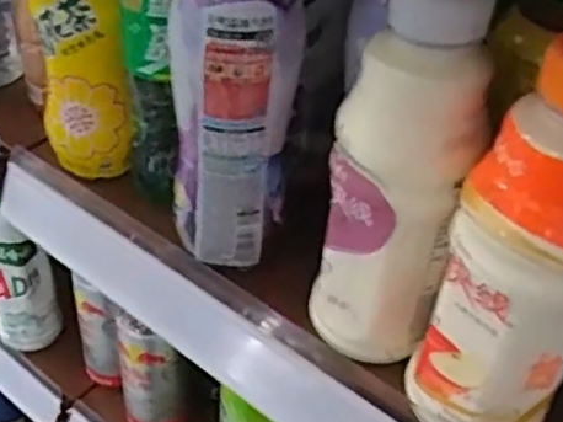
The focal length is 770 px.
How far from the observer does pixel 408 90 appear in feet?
1.072

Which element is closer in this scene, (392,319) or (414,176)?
(414,176)

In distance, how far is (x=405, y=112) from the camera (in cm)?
32.9

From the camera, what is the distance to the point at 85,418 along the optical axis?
751mm

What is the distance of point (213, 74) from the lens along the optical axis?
367 millimetres

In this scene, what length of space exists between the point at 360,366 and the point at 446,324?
76 millimetres

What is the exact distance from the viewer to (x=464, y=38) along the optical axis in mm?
316

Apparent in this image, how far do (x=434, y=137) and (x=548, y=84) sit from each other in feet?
0.189

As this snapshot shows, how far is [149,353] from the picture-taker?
25.47 inches

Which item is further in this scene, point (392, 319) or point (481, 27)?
point (392, 319)

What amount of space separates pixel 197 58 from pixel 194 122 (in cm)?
3.9

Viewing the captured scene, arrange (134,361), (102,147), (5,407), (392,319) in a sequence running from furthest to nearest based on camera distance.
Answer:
(5,407) → (134,361) → (102,147) → (392,319)

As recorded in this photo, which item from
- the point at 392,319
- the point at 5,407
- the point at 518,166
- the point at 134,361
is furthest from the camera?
the point at 5,407

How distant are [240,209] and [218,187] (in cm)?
1.8

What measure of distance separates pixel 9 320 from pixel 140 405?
0.582ft

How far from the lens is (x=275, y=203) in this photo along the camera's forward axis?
43.2cm

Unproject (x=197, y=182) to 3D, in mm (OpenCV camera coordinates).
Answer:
(-46, -15, 418)

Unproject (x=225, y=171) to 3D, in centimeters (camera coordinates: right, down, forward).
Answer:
(-3.0, -2.1, 40.6)

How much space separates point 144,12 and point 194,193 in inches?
3.93

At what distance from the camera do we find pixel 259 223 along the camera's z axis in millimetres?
431

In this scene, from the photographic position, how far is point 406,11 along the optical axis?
317 millimetres

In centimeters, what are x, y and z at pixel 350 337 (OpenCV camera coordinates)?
(3.6, 6.6, 40.1)

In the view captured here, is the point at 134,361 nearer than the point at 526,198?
No
